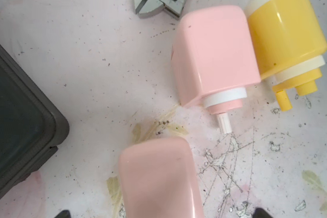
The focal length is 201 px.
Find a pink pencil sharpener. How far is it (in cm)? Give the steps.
Pixel: (160, 197)
Opposite edges: (124, 207), (199, 192)
Apparent size = sqrt((199 - 124)^2 + (207 - 192)^2) = 76 px
Actual size ≈ 5.2 cm
Distance from the camera = focal length * actual size / apparent size = 201 * 5.2 / 76 = 13.8 cm
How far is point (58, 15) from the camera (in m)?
0.23
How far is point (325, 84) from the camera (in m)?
0.24
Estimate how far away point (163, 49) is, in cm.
23.0
